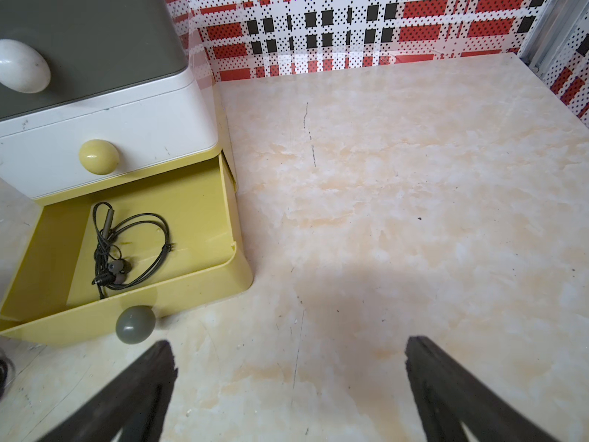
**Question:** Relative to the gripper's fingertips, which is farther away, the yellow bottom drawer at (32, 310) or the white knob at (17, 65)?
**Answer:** The yellow bottom drawer

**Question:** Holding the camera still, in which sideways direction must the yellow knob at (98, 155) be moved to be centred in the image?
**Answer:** Right

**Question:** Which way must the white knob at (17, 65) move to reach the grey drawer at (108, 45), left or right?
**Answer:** Right

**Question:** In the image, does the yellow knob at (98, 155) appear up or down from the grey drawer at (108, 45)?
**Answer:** Down

